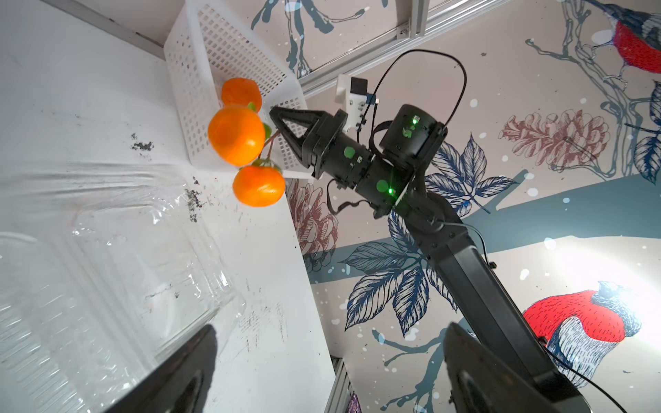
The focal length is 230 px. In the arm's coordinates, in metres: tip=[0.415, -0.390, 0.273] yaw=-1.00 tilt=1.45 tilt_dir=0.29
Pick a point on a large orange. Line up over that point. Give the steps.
Large orange: pixel (258, 185)
Spot straight below the gripper: (10, 388)
Gap right in the picture ≈ 0.045 m
Gap up in the picture ≈ 0.196 m
Picture right, in the arm's axes = (cos(yaw), sin(yaw)) = (cos(-1.00), sin(-1.00)) = (0.540, -0.841)
Picture up, in the arm's axes = (-sin(yaw), cos(yaw)) = (0.841, 0.540)
Move = gap right × picture right + gap up × picture up = 0.045 × (0.540, -0.841) + 0.196 × (0.841, 0.540) = (0.189, 0.068) m
New position = tip + move = (0.415, -0.390) + (0.189, 0.068) = (0.604, -0.322) m
Distance to move = √(0.189² + 0.068²) = 0.201 m
Lined up before the move (within 0.02 m)? 0.201 ≥ 0.02, so no
